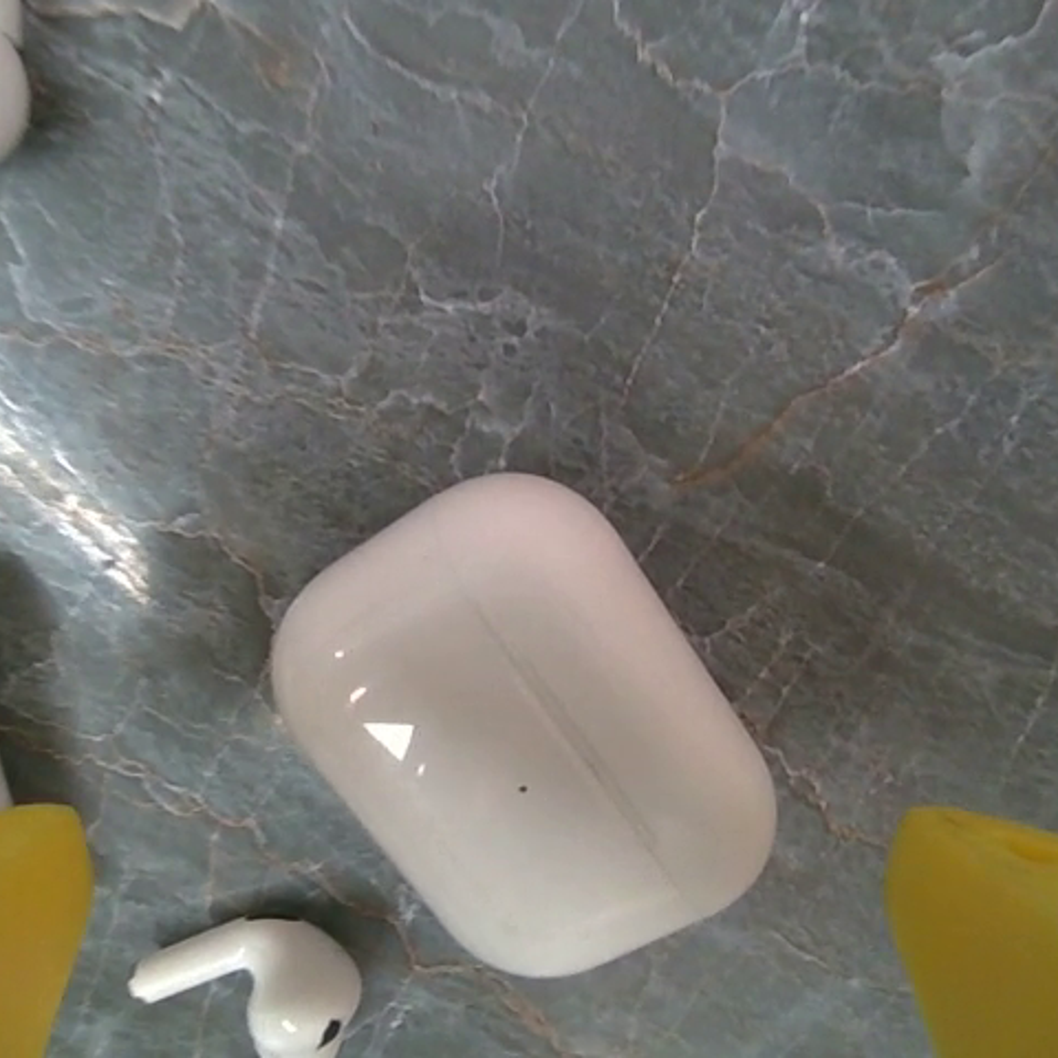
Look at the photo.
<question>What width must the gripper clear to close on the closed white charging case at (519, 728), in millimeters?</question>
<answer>43</answer>
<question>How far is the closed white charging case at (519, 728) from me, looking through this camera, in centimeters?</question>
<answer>9.1</answer>
